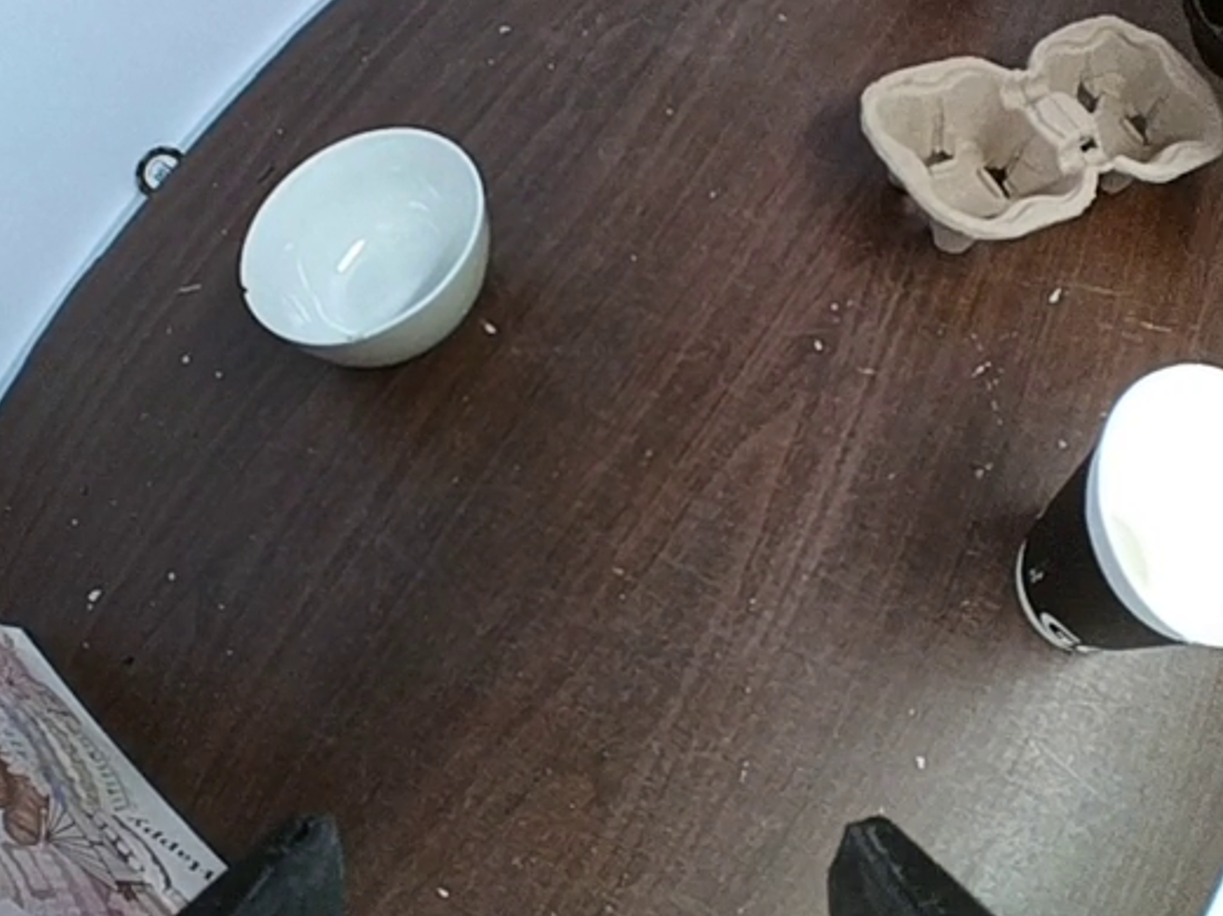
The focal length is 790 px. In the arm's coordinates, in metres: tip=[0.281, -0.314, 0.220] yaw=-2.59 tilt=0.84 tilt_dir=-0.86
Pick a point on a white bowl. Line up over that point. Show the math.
White bowl: pixel (367, 245)
Spot straight below the gripper: (682, 805)
Error right in the picture ≈ -0.142 m
Error up in the picture ≈ 0.252 m
Picture right, in the arm's axes = (cos(yaw), sin(yaw)) = (cos(-2.59), sin(-2.59)) = (-0.852, -0.524)
Picture up, in the arm's axes = (-sin(yaw), cos(yaw)) = (0.524, -0.852)
Move = error right * picture right + error up * picture up = -0.142 * (-0.852, -0.524) + 0.252 * (0.524, -0.852) = (0.253, -0.140) m
New position = tip + move = (0.281, -0.314) + (0.253, -0.140) = (0.534, -0.454) m
Distance to move = sqrt(0.253^2 + (-0.140)^2) = 0.289 m
Lined up before moving (within 0.02 m)? 0.289 >= 0.02, so no
